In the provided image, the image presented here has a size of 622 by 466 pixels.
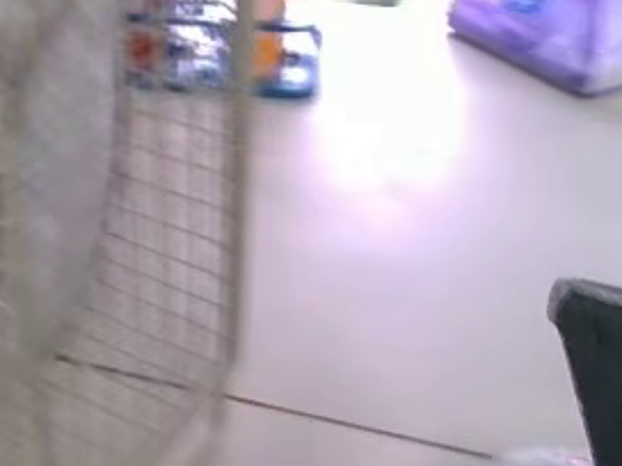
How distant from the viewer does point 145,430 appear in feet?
0.97

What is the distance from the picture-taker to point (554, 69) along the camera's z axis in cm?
55.6

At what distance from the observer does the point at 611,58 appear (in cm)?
55.7

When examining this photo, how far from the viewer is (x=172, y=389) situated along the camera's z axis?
12.26 inches

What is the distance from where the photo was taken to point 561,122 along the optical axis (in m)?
0.51

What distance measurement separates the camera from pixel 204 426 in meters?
0.30

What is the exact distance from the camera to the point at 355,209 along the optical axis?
41.9 cm

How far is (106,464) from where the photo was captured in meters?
0.28

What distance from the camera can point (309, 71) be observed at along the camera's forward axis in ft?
1.73
